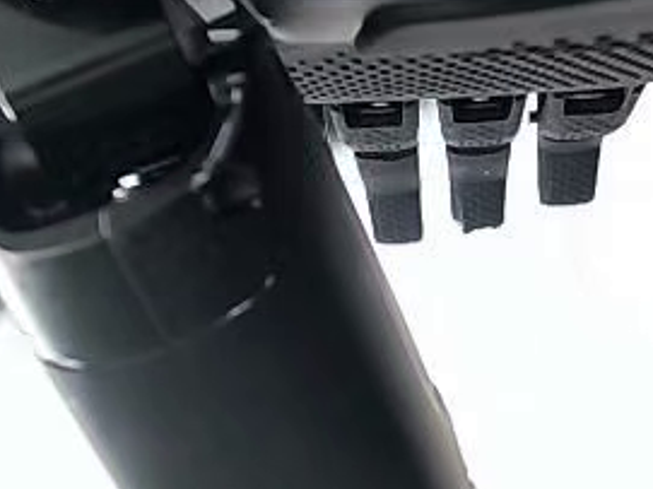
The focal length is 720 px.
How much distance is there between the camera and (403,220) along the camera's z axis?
0.175m

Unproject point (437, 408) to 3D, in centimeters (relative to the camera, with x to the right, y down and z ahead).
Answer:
(1.2, 1.8, 7.8)

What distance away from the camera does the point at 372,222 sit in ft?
0.566

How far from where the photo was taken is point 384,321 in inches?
2.76

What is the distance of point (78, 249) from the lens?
5.6 centimetres

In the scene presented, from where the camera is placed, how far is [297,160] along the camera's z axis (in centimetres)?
6.2

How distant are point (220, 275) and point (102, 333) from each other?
0.011m

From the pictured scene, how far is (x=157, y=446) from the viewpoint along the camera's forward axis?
6.5cm

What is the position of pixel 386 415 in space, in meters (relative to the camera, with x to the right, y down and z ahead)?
(0.006, 0.017, 0.070)

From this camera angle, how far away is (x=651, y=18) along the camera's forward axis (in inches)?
2.41

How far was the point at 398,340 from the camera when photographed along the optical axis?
7.2 cm

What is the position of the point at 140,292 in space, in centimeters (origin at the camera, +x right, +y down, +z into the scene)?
(-1.5, 0.4, 5.9)

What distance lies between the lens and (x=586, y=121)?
0.125 meters

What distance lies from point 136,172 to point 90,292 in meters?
0.010
